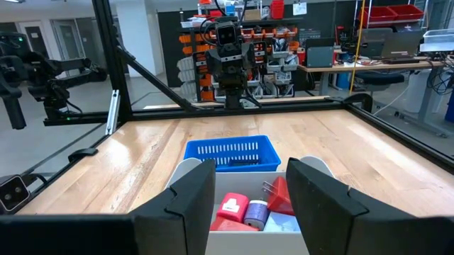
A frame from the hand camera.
Input: Verify: width of the red charger block located at (x=235, y=201) > 6 centimeters?
(A) Yes
(B) No
Output: B
Input: how far apart the red charger block located at (x=235, y=201) and the blue basket located at (x=245, y=153)
(A) 27.1 centimeters
(B) 8.0 centimeters
(C) 14.7 centimeters
(D) 4.3 centimeters
Output: C
